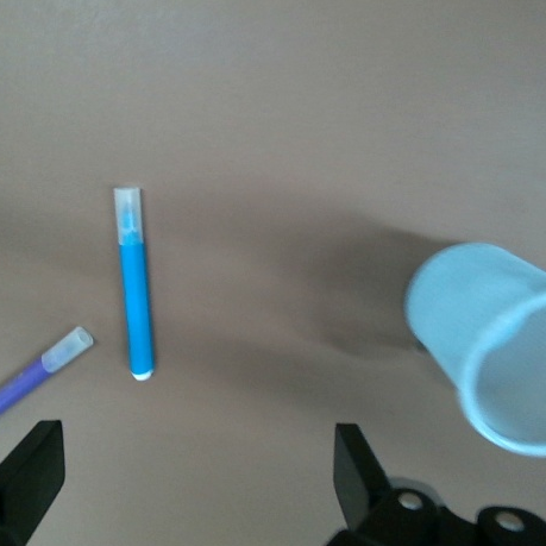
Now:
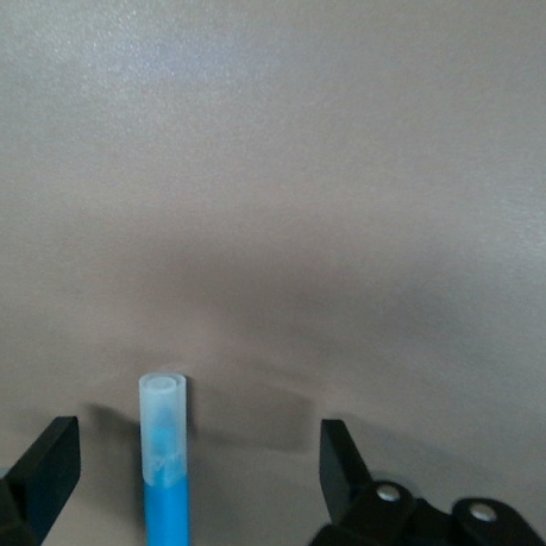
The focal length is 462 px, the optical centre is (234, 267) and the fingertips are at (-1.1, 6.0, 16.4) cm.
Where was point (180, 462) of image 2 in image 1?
[138, 233]
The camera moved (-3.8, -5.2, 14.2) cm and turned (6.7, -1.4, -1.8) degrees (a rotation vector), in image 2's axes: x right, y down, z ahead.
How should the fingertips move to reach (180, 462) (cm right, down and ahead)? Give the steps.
Same point in image 1: (138, 233)
Lens distortion: small
With the camera's turn undone = (138, 233) rotated by (-6.7, 1.4, 1.8) degrees = (150, 284)
Disparity in y = 284 - 462 = -178 px
Pixels from centre = 284 - 267 = 17 px
Depth = (focal length * move down - pixels from centre * move ahead) / disparity = (462 * (-5.2) - 17 * 14.2) / (-178) = (-2402.4 - 241.4) / (-178) = -2643.8 / (-178) = 14.9 cm
Right of the camera = (x - centre x) * depth / focal length = (180 - 234) * 14.9 / 462 = -1.7 cm
Down from the camera = (y - centre y) * depth / focal length = (462 - 267) * 14.9 / 462 = 6.3 cm
Offset = (right, down, depth) - fingertips = (-1.7, 6.3, 14.9) - (-1.1, 6.0, 16.4) = (-0.6, 0.3, -1.5) cm
Between the fingers? yes
